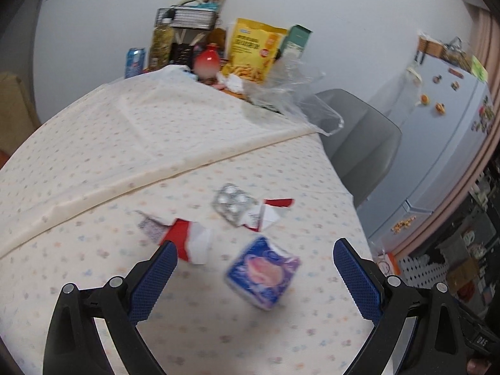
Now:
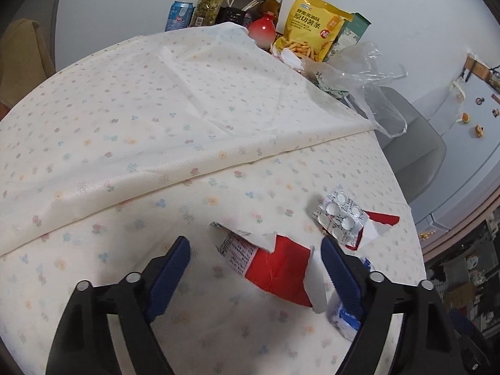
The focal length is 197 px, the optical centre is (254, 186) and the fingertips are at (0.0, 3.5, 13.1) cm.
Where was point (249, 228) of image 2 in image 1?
[165, 217]
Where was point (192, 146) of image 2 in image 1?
[131, 170]
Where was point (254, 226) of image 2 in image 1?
[169, 216]
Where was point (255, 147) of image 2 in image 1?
[170, 165]
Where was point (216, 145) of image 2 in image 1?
[144, 168]
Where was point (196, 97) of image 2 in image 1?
[140, 136]
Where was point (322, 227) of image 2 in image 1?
[222, 214]
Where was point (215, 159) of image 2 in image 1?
[142, 177]
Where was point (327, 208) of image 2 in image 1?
[218, 199]
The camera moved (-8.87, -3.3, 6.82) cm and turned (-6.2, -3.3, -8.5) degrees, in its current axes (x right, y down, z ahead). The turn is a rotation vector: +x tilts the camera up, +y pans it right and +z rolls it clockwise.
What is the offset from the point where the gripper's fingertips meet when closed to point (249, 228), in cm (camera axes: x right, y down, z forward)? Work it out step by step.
Match in image 1: (165, 217)
Lens distortion: too large to triangulate
Estimated depth ≈ 14.6 cm
Right of the camera = (x - centre x) · depth / focal length = (249 - 254) · 14.6 / 197 = -0.4 cm
Down from the camera = (y - centre y) · depth / focal length = (228 - 186) · 14.6 / 197 = 3.1 cm
Offset = (right, down, depth) - fingertips = (-0.4, 3.1, 14.6) - (0.0, 3.5, 13.1) = (-0.4, -0.4, 1.5) cm
If I closed now, would that point be between the fingertips? no
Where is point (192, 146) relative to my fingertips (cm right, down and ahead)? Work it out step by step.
Match in image 1: (131, 170)
Lens distortion: too large to triangulate
Estimated depth ≈ 14.9 cm
Right of the camera ≈ -5.0 cm
Down from the camera ≈ -3.2 cm
Offset = (right, down, depth) - fingertips = (-5.0, -3.2, 14.9) - (0.0, 3.5, 13.1) = (-5.0, -6.7, 1.8) cm
If I closed now, would that point be between the fingertips? no
